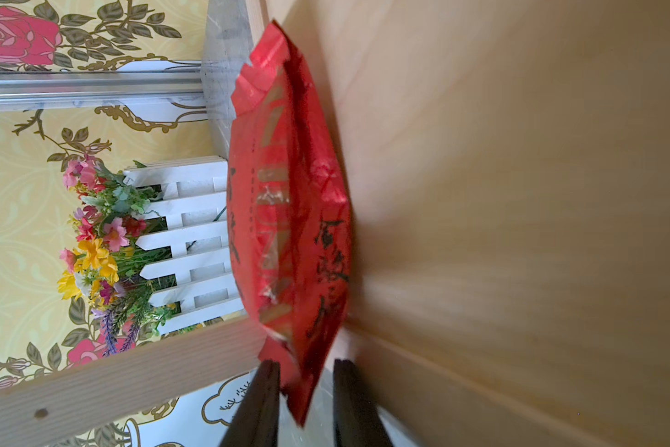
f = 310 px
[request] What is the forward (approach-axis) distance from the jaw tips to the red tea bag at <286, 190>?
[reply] Roughly 1.4 centimetres.
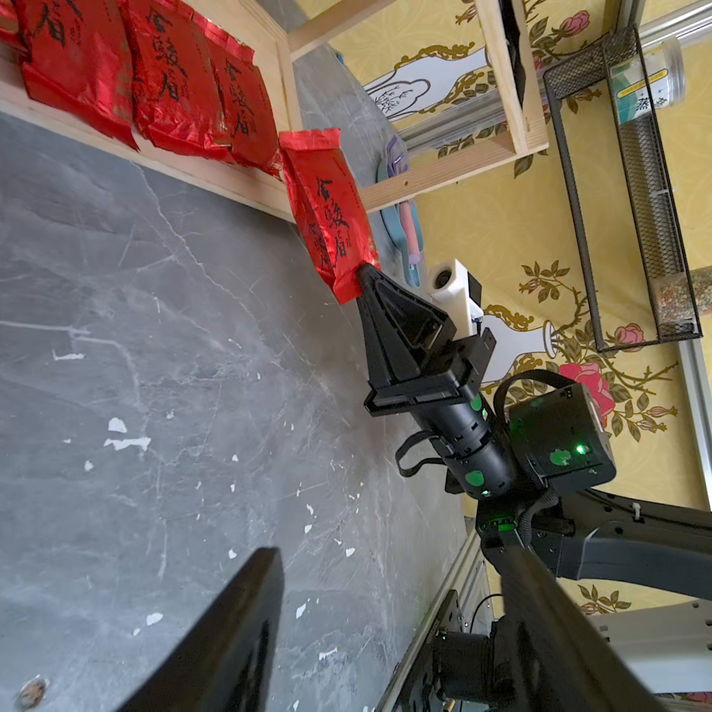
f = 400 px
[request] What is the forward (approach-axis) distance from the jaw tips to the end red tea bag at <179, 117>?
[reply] Roughly 18.9 centimetres.
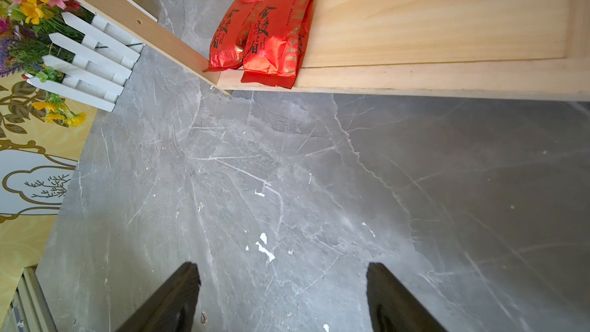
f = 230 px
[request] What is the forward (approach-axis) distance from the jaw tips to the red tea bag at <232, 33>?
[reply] Roughly 19.9 centimetres.
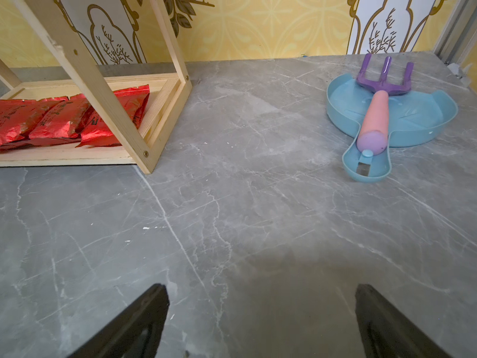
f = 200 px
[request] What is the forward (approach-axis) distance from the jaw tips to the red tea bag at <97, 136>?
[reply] Roughly 16.3 centimetres.
